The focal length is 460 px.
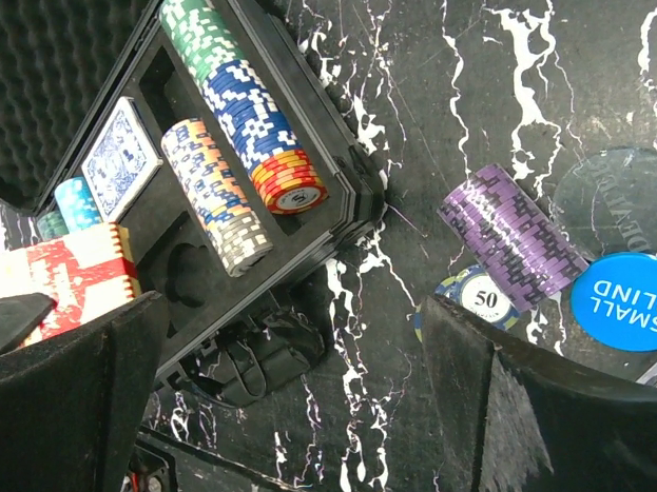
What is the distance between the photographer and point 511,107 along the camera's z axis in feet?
0.816

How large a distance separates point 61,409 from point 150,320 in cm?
4.8

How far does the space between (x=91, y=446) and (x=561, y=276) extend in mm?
197

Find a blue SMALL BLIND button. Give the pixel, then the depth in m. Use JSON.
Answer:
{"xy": [633, 300], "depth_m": 0.218}

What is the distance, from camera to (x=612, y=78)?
0.729 feet

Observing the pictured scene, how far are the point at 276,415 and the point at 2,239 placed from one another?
53.4 cm

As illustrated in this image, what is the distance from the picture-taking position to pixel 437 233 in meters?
0.280

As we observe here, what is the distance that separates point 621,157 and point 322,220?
153 millimetres

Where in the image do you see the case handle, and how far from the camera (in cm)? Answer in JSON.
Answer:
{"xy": [262, 355], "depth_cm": 34.3}

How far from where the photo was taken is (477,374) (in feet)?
0.330

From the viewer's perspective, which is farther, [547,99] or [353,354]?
[353,354]

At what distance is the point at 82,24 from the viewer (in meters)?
0.353

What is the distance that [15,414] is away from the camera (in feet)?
0.237

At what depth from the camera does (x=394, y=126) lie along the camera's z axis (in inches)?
11.32

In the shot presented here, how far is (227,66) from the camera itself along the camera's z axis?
0.273m

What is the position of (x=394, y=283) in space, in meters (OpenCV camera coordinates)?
(0.043, 0.025, 0.300)

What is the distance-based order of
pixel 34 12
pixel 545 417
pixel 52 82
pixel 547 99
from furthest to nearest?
pixel 52 82, pixel 34 12, pixel 547 99, pixel 545 417

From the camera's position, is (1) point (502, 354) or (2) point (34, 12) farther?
(2) point (34, 12)

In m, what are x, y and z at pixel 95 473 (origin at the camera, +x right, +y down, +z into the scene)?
(-0.052, 0.051, 0.099)
